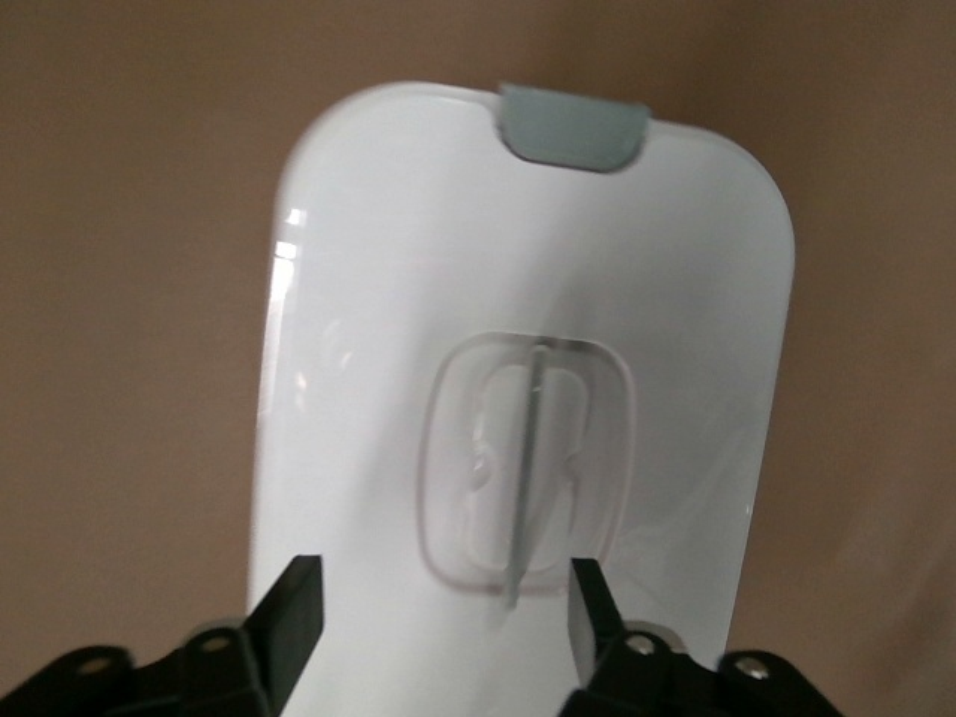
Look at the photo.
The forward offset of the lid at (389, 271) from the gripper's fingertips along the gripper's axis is 119 mm.
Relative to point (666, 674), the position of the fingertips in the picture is higher.
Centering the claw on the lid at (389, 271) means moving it 34 mm to the left and 97 mm up.
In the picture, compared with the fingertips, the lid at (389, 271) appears higher.
